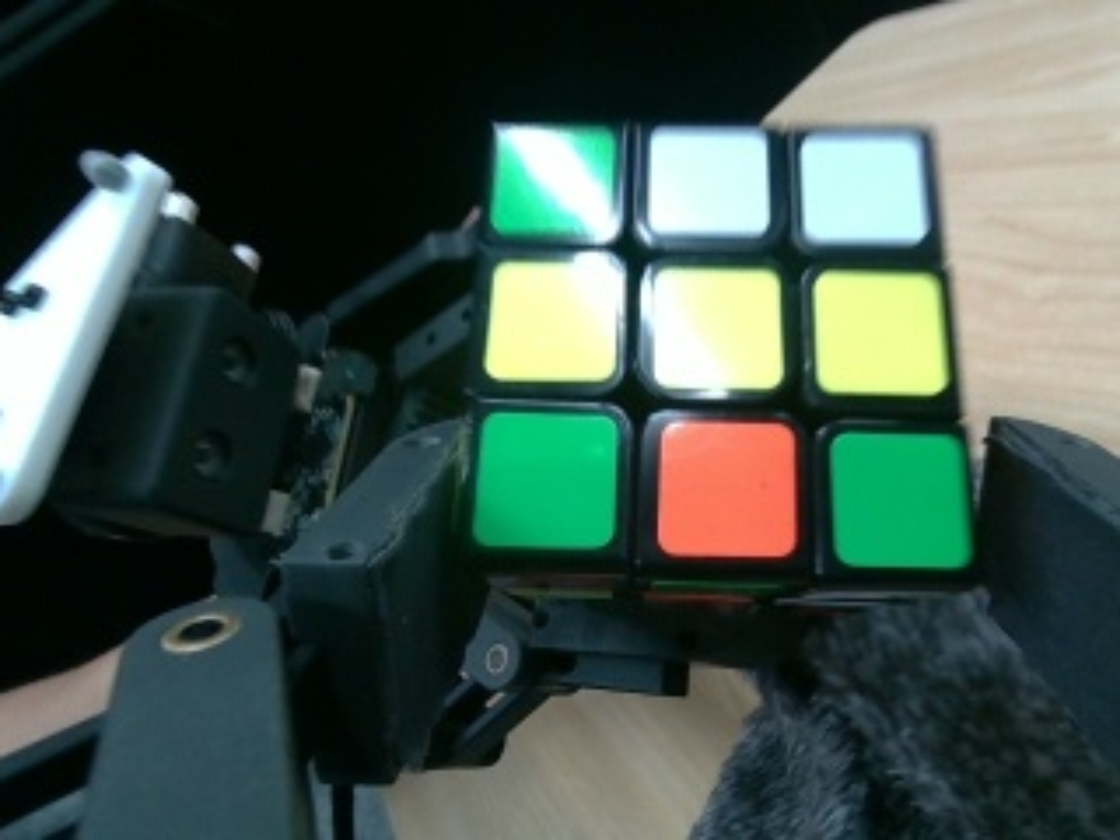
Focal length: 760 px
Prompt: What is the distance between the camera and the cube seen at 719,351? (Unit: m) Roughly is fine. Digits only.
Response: 0.09

